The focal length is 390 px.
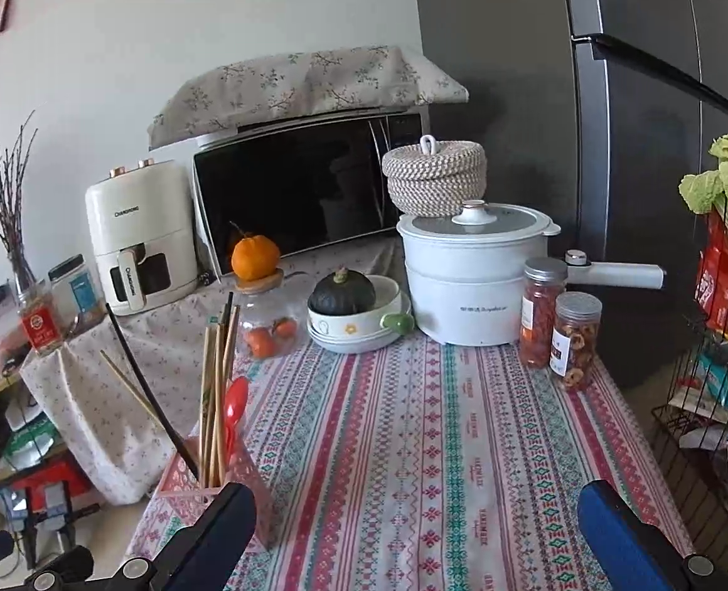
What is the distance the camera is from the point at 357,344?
0.569m

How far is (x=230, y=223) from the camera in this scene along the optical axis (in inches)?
26.58

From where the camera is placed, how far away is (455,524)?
29.7cm

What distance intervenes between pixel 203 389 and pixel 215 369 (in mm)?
24

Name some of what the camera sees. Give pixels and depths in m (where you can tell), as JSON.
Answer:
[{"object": "white pot", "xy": [473, 285], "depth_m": 0.498}, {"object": "dark squash", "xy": [354, 310], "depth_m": 0.577}, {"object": "holder", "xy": [209, 485]}, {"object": "orange", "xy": [256, 260], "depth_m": 0.595}]

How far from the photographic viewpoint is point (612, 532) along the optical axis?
2.65 inches

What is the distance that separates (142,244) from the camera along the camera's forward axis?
2.195 ft

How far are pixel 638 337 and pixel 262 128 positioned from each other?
911 millimetres

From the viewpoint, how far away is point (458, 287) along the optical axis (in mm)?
507

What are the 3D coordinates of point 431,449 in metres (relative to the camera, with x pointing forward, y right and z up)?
(0.392, 0.072, -0.167)

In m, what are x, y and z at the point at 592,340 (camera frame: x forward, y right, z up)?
(0.401, 0.270, -0.044)

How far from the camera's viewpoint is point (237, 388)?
0.960ft

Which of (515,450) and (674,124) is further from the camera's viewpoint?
(674,124)

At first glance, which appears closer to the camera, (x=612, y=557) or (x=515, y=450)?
(x=612, y=557)

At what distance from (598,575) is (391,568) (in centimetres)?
17.9

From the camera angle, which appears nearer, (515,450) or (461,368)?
(515,450)

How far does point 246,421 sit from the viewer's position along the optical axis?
486 millimetres

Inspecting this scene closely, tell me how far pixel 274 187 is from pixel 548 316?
1.683 ft
